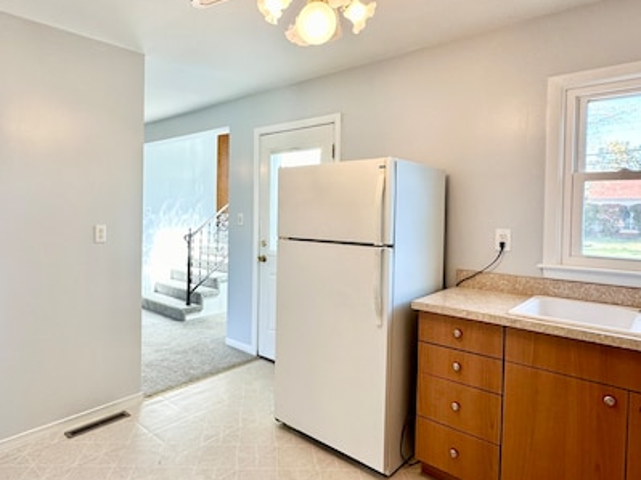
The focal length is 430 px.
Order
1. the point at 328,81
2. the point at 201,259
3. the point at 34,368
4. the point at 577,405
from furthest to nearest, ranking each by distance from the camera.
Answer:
the point at 201,259
the point at 328,81
the point at 34,368
the point at 577,405

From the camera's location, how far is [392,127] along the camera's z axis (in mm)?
3005

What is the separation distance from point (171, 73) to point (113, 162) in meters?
1.03

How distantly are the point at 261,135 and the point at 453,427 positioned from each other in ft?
8.63

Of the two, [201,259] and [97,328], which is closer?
[97,328]

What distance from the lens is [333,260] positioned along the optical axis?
2382 millimetres

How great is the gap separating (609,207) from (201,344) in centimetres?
335

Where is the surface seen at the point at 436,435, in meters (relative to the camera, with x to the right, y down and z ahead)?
(0.54, 0.95, 2.27)

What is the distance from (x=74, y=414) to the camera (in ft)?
8.16

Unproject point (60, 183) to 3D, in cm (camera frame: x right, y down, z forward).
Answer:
(-153, -33, 231)

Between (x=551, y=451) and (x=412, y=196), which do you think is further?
(x=412, y=196)

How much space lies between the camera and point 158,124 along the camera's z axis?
4.87 meters

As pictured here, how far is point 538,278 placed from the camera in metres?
2.51

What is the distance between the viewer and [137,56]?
8.74ft

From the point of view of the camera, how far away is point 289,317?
2.60 m

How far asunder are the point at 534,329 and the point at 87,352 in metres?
2.41

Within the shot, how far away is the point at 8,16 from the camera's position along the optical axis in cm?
203

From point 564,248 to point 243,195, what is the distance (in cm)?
248

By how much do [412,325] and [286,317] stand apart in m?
0.71

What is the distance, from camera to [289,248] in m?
2.57

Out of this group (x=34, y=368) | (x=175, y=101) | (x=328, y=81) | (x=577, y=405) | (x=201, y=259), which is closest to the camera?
(x=577, y=405)

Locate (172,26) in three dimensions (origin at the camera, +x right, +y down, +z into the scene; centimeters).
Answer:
(-85, -121, 229)

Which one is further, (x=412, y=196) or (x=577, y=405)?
(x=412, y=196)
